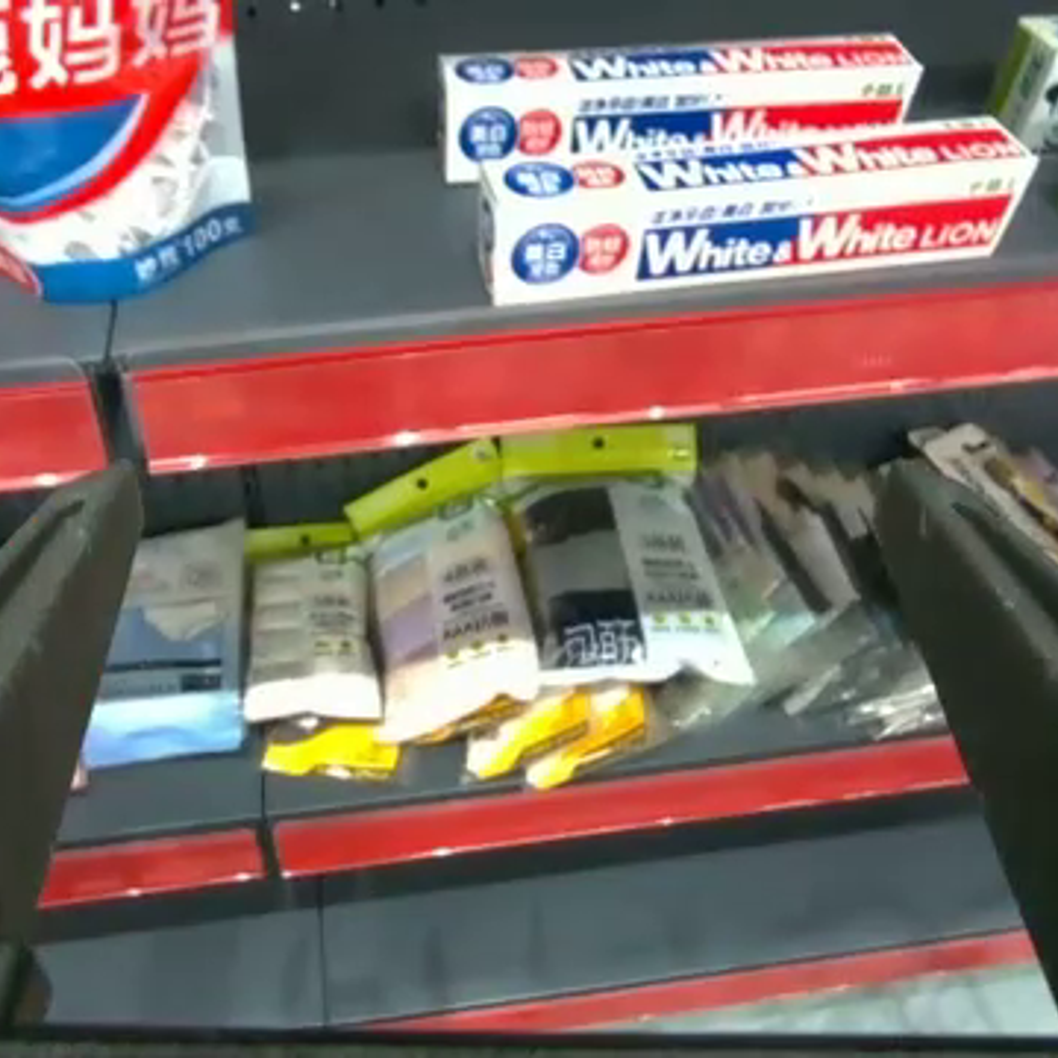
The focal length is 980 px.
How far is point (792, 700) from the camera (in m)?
0.677
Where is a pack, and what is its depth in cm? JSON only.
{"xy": [592, 101], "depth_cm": 40.7}
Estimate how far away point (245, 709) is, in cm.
68.1
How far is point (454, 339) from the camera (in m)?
0.357
